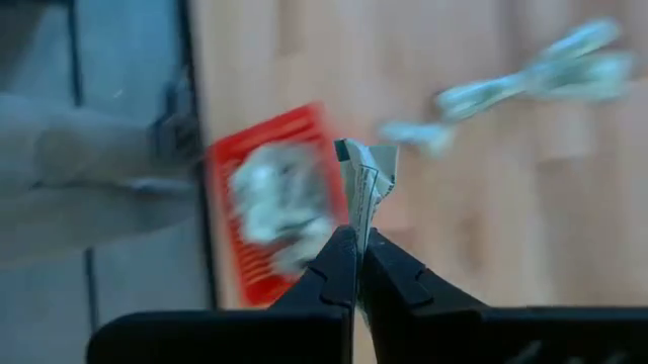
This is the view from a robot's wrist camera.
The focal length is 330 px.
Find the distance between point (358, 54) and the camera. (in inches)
12.3 in
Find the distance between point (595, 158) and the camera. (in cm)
24.4 cm
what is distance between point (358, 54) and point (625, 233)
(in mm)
257 mm
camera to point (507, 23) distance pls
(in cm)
26.7 cm
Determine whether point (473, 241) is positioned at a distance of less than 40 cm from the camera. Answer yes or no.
yes
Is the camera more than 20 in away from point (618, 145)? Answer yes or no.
no
